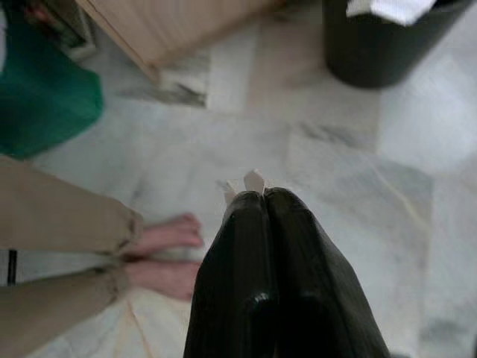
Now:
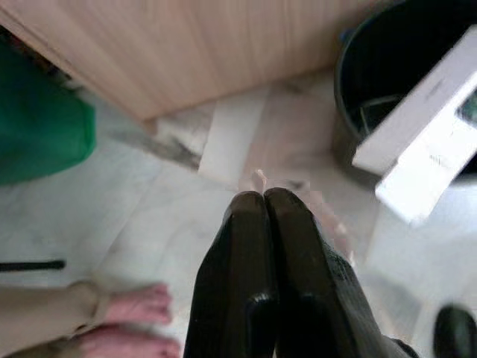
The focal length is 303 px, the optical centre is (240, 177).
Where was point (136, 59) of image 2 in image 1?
out of view
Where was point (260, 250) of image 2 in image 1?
on the gripper
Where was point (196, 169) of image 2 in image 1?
[203, 107]
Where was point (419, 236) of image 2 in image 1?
[420, 120]
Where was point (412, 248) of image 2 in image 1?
[416, 132]
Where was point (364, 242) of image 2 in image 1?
[371, 136]
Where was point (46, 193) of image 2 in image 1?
[63, 160]
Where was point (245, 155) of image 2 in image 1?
[248, 85]
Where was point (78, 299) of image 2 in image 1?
[118, 213]
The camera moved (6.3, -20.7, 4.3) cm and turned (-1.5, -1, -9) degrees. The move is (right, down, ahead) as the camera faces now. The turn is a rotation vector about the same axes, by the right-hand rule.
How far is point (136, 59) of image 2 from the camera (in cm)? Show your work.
Same point in image 1: out of view, so can't triangulate
Depth by eye ≈ 53.7 cm
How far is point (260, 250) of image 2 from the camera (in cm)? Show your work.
Same point in image 1: it moves with the camera, so can't triangulate
Depth by eye ≈ 6.2 cm
